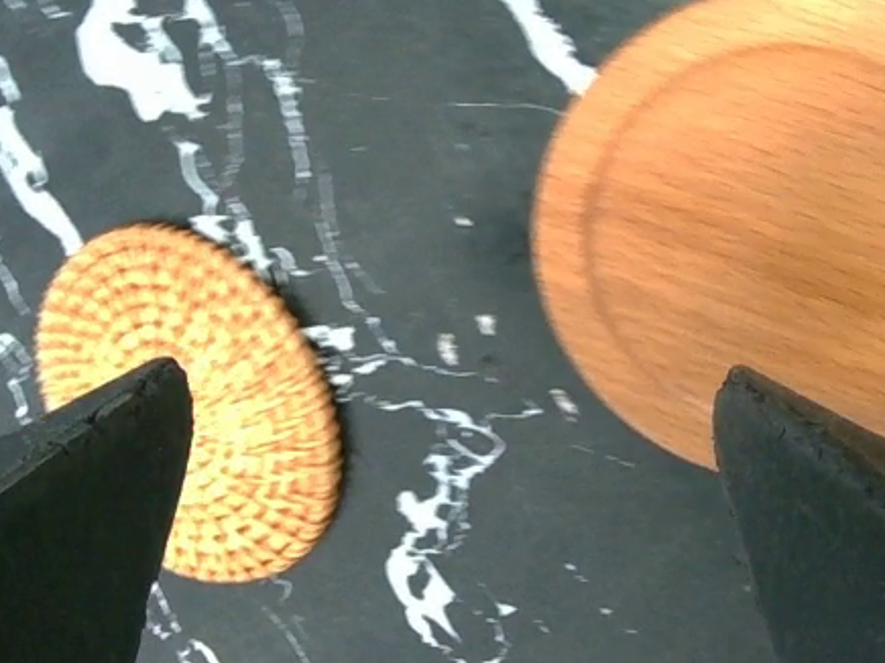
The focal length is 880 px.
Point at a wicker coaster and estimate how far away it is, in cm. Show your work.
Location: (153, 297)
Endpoints: (86, 247), (309, 550)
Size in the image = sqrt((309 - 86)^2 + (550 - 247)^2) = 376 px
Actual size ≈ 9.7 cm
Depth = focal length * actual size / size in the image = 880 * 9.7 / 376 = 22.7 cm
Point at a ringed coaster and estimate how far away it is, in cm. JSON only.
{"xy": [806, 198], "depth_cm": 14.9}
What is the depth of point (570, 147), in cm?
16.3
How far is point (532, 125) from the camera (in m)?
0.173
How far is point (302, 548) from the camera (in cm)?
22.2
